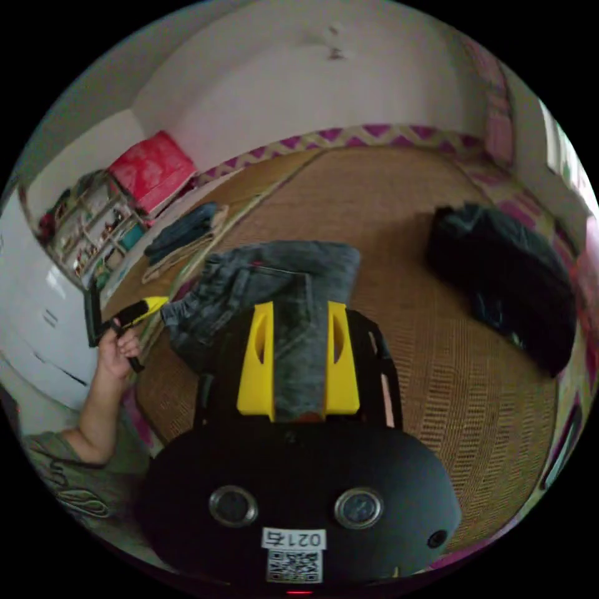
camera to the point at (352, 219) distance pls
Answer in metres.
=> 0.437 metres
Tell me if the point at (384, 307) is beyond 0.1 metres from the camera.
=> yep
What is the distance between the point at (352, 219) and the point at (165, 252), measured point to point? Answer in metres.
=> 0.704 metres
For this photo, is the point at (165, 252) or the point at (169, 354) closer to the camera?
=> the point at (169, 354)
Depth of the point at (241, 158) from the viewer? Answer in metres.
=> 1.518 metres
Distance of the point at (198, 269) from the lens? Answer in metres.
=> 0.500 metres
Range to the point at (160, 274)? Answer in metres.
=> 0.566 metres
